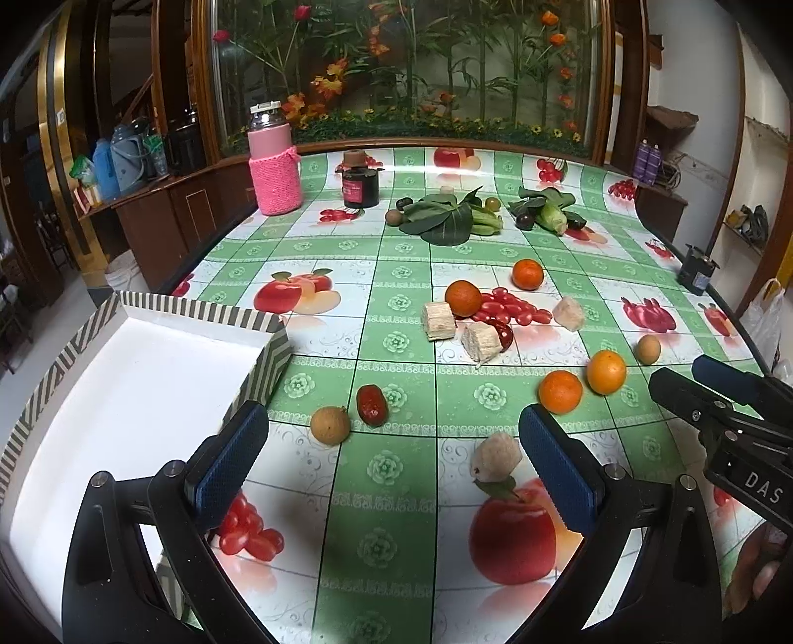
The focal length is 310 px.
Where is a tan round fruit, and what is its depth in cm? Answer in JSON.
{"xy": [328, 421], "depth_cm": 16.5}
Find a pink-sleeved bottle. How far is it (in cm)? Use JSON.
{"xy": [273, 162], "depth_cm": 38.5}
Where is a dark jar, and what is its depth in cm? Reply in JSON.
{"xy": [359, 180], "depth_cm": 41.9}
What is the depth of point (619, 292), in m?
0.292
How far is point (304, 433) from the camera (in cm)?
18.0
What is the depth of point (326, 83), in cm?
91.5
